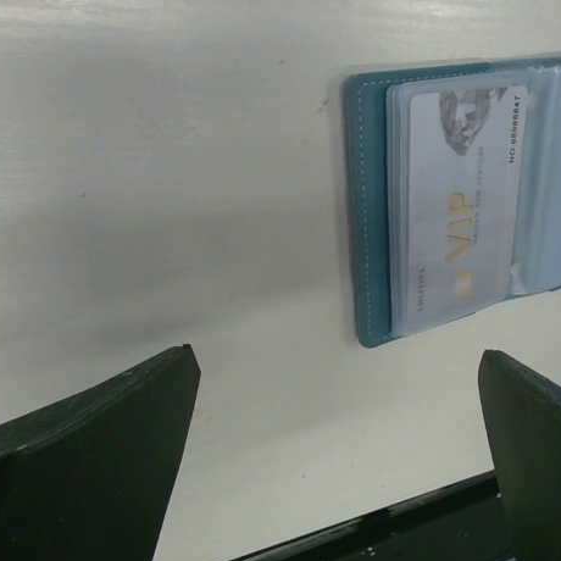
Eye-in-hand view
Side of the gripper the card holder at (498, 198) is on (as seen in the image): right
Keeping the gripper fixed, to line up with it the whitish credit card would have to be pushed in this view to the left.
